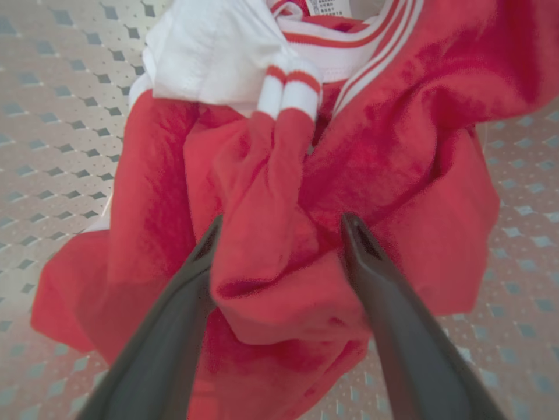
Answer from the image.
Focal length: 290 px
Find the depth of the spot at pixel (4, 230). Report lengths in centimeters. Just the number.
13.8

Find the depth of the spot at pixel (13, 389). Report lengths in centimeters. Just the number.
12.2

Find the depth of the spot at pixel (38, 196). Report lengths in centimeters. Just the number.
14.9

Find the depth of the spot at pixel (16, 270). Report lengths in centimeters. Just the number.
14.6

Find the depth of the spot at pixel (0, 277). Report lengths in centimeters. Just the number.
13.9

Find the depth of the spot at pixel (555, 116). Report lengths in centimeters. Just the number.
11.3

